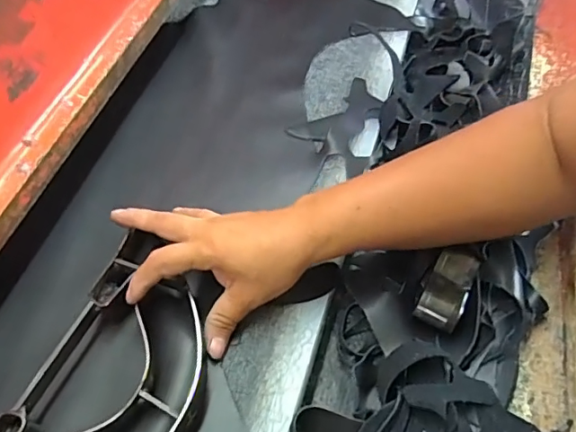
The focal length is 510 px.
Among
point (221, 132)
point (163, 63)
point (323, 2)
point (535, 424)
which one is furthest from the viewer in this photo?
point (323, 2)

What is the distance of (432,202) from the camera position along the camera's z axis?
0.377 meters

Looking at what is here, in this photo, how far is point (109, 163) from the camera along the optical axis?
0.508 metres

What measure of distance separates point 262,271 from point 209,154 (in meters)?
0.184

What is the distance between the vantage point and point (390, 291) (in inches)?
17.01

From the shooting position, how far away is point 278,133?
529 mm

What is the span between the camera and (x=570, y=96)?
34.9cm

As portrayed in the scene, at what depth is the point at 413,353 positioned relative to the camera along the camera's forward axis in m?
0.384

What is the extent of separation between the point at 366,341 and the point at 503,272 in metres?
0.124

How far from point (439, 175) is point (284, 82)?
268 millimetres

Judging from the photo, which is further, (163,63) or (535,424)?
(163,63)

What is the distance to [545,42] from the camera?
0.633 m

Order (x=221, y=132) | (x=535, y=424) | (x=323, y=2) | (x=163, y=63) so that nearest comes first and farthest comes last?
(x=535, y=424) → (x=221, y=132) → (x=163, y=63) → (x=323, y=2)

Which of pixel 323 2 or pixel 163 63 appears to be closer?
pixel 163 63

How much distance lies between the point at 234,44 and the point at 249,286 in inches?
14.04

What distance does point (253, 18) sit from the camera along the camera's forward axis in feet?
2.114

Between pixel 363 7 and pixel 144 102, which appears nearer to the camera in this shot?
pixel 144 102

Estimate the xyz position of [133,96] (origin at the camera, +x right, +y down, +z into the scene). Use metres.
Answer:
(-0.175, -0.135, 0.567)

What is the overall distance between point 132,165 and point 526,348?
0.388 meters

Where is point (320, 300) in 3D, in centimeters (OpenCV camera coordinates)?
(2.6, 6.9, 41.5)

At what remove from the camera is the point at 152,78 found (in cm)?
58.7

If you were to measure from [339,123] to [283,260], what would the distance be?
0.696 ft

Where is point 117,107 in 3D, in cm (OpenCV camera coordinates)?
(-18.9, -12.0, 55.5)
